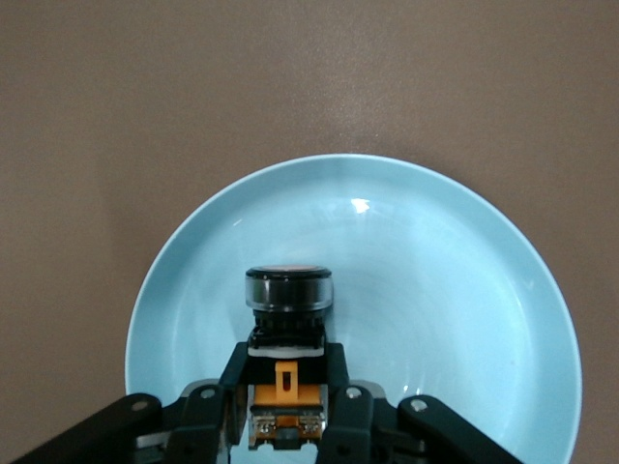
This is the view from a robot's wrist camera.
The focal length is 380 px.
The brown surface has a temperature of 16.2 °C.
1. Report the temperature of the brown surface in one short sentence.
The brown surface is at 16.2 °C.
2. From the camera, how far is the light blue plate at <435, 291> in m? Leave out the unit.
0.16
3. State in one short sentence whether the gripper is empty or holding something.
The gripper is holding something.
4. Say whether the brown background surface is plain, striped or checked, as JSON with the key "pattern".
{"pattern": "plain"}
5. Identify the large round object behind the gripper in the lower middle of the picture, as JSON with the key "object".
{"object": "plate"}
